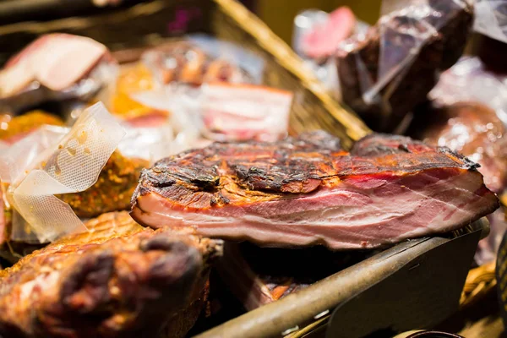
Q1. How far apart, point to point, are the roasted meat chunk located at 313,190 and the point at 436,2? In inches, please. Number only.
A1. 9.8

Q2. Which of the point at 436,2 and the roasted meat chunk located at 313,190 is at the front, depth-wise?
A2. roasted meat chunk located at 313,190

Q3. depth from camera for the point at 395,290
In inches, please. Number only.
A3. 17.6

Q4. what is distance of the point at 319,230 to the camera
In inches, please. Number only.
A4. 17.4

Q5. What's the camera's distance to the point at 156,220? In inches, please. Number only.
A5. 16.7

